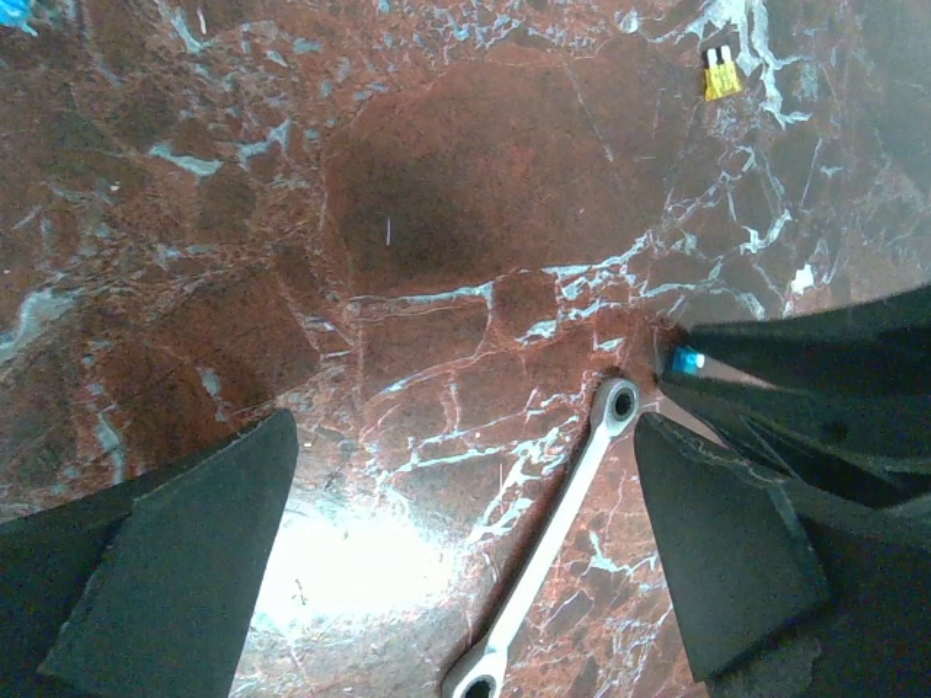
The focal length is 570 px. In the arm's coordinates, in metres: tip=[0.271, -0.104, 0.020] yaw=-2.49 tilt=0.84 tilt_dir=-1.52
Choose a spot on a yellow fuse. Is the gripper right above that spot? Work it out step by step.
Yellow fuse: at (722, 83)
Where the gripper would land: (395, 392)
Offset right in the picture ≈ 0.146 m
Offset up in the picture ≈ 0.106 m
Picture right, in the arm's axes = (cos(yaw), sin(yaw)) = (cos(-2.49), sin(-2.49)) = (-0.795, -0.606)
Picture up, in the arm's axes = (-sin(yaw), cos(yaw)) = (0.606, -0.795)
Move = offset right × picture right + offset up × picture up = 0.146 × (-0.795, -0.606) + 0.106 × (0.606, -0.795) = (-0.052, -0.173) m
Target = tip + move = (0.271, -0.104) + (-0.052, -0.173) = (0.219, -0.277) m
Length of the move = √((-0.052)² + (-0.173)²) = 0.181 m
Lined up (within 0.02 m)? 0.181 ≥ 0.02, so no
